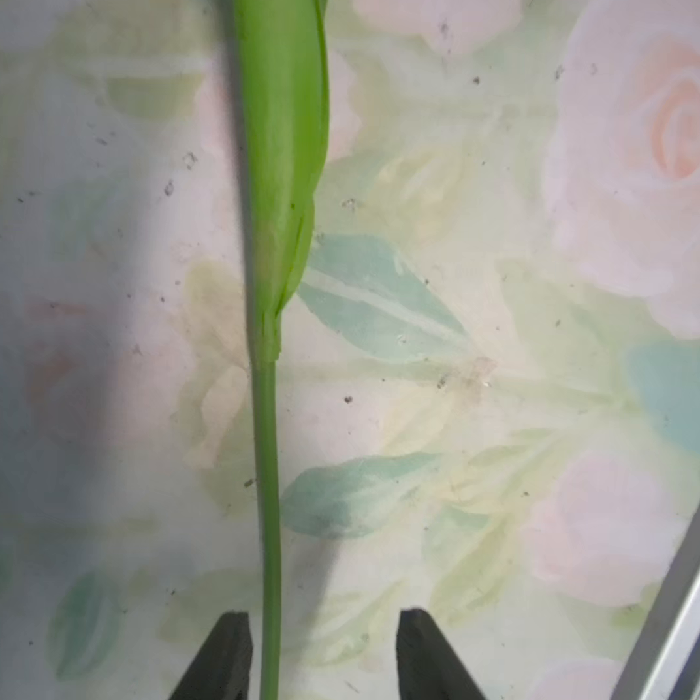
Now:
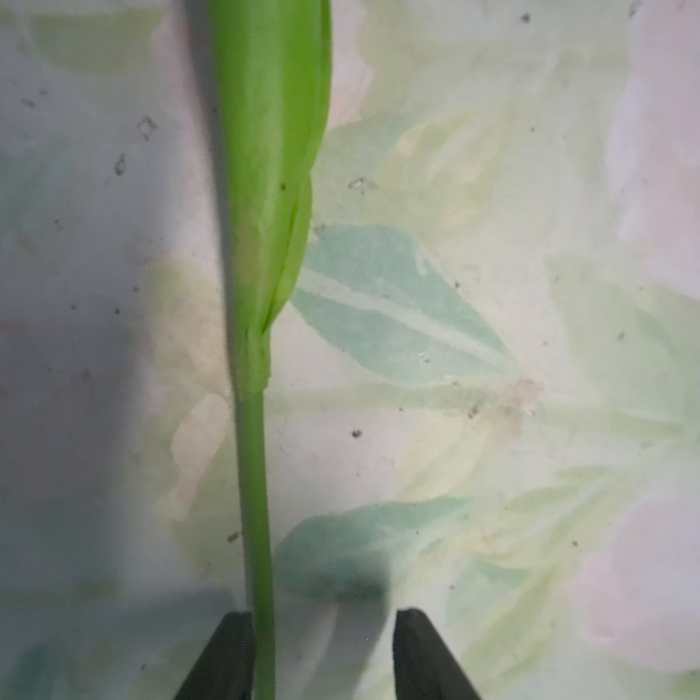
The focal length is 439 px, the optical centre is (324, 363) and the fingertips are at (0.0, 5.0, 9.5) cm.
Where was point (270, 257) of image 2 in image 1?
[281, 258]
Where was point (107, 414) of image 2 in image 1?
[152, 381]
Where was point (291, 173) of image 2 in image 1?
[299, 195]
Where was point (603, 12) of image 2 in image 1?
[534, 77]
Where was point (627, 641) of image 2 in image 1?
[573, 578]
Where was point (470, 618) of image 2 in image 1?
[441, 555]
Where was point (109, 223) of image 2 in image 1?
[158, 232]
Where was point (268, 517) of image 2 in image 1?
[277, 467]
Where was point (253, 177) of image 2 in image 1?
[270, 198]
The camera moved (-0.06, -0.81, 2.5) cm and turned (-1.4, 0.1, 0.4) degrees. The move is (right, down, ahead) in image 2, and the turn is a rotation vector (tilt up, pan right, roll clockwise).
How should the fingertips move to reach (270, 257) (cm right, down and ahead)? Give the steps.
Same point in image 1: (281, 258)
Lens distortion: small, but non-square pixels can throw off triangulation
Depth by eye ≈ 8.2 cm
Right of the camera = (x - centre x) × depth / focal length = (270 - 324) × 8.2 / 439 = -1.0 cm
Down from the camera = (y - centre y) × depth / focal length = (257 - 363) × 8.2 / 439 = -2.0 cm
From the fingertips = (right, down, depth) - fingertips = (-1.0, -2.0, 8.2) - (0.0, 5.0, 9.5) = (-1.0, -7.0, -1.3) cm
Between the fingers? no
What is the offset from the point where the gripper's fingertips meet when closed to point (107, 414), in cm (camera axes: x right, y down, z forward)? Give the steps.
Same point in image 1: (152, 381)
Lens distortion: small
With the camera's turn undone = (152, 381) rotated by (1.4, -0.1, -0.4) degrees = (151, 371)
Disparity in x = 151 - 107 = 44 px
Pixels from centre = 151 - 324 = -173 px
Depth = (focal length × move right - pixels from centre × move ahead) / disparity = (439 × (-0.06) - (-173) × 2.5) / 44 = (-26.34 - (-432.5)) / 44 = 406.16 / 44 = 9.2 cm
Right of the camera = (x - centre x) × depth / focal length = (107 - 324) × 9.2 / 439 = -4.5 cm
Down from the camera = (y - centre y) × depth / focal length = (414 - 363) × 9.2 / 439 = 1.1 cm
From the fingertips = (right, down, depth) - fingertips = (-4.5, 1.1, 9.2) - (0.0, 5.0, 9.5) = (-4.5, -3.9, -0.3) cm
Between the fingers? no
